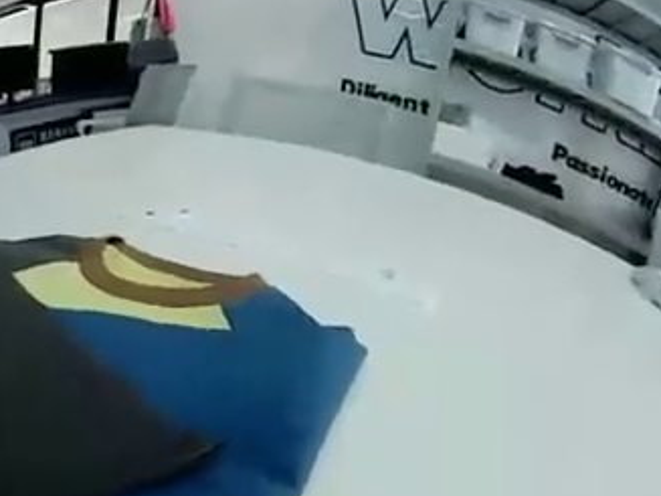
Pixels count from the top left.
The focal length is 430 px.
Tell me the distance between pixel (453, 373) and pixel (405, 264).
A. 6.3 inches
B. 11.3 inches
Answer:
A. 6.3 inches
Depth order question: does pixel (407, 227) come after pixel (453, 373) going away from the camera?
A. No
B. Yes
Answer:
B. Yes
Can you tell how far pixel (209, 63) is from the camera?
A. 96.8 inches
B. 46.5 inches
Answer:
A. 96.8 inches
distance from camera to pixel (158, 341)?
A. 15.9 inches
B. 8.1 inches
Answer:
B. 8.1 inches
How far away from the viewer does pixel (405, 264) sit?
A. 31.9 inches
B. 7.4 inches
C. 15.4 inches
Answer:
C. 15.4 inches
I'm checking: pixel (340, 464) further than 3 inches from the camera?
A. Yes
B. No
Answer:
A. Yes
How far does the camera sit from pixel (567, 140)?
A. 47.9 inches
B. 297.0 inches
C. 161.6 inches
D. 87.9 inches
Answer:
D. 87.9 inches
